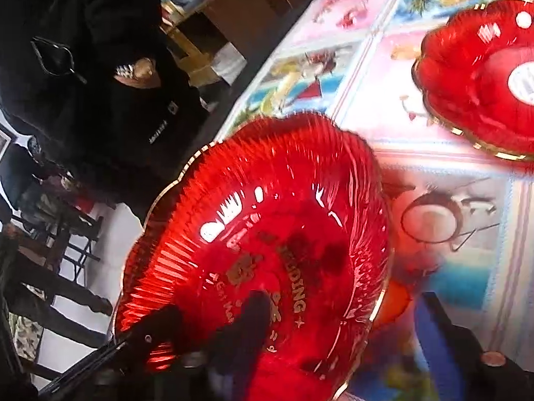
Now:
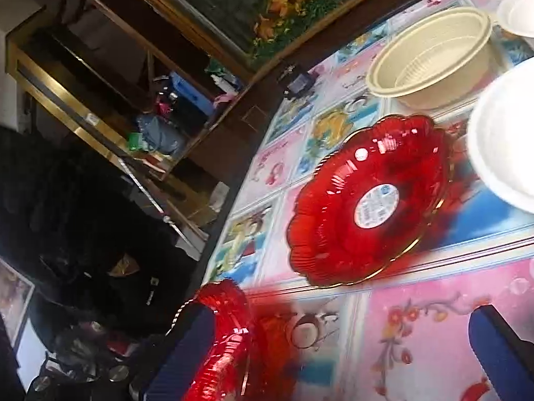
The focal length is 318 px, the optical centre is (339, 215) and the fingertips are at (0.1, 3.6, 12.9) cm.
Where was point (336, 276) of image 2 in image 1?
[511, 145]
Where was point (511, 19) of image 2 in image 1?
out of view
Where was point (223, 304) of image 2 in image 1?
[322, 139]
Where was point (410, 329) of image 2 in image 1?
out of view
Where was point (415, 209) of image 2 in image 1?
out of view
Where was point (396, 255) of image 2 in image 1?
out of view
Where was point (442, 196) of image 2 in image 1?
out of view
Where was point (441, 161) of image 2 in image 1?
out of view
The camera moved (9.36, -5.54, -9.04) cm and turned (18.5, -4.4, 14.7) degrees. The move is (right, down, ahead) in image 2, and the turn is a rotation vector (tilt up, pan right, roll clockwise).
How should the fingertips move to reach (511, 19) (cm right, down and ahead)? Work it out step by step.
Match in image 1: out of view, so can't triangulate
Estimated depth ≈ 20.5 cm
Right of the camera ≈ 14.7 cm
Down from the camera ≈ -16.8 cm
From the fingertips = (right, down, depth) − fingertips = (14.7, -16.8, 20.5) − (0.1, 3.6, 12.9) = (14.6, -20.4, 7.6) cm
Between the fingers? no
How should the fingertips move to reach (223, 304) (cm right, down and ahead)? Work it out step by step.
Match in image 1: (322, 139)
Lens distortion: too large to triangulate
Estimated depth ≈ 24.8 cm
Right of the camera ≈ -9.8 cm
Down from the camera ≈ 7.5 cm
From the fingertips = (right, down, depth) − fingertips = (-9.8, 7.5, 24.8) − (0.1, 3.6, 12.9) = (-9.9, 3.9, 11.9) cm
Between the fingers? no
